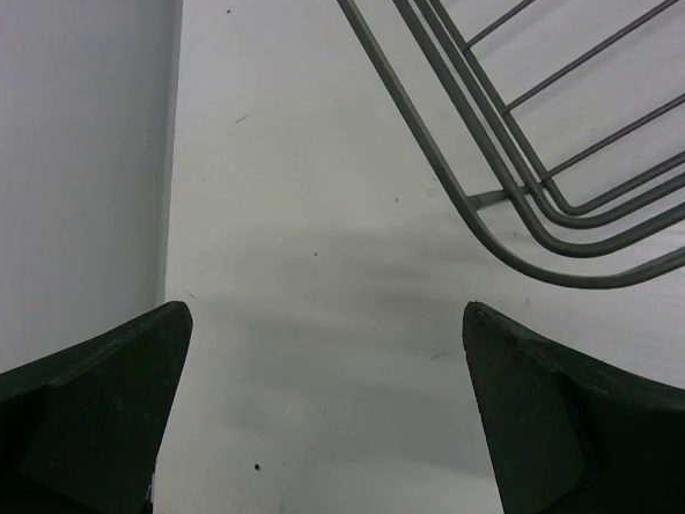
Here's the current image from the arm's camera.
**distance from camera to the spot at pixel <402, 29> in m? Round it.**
Around 0.20 meters

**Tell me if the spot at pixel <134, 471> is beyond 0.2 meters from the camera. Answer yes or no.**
No

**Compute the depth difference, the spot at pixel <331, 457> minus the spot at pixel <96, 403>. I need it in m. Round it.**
Around 0.12 meters

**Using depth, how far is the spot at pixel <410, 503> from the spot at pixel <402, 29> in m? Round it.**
Around 0.21 meters

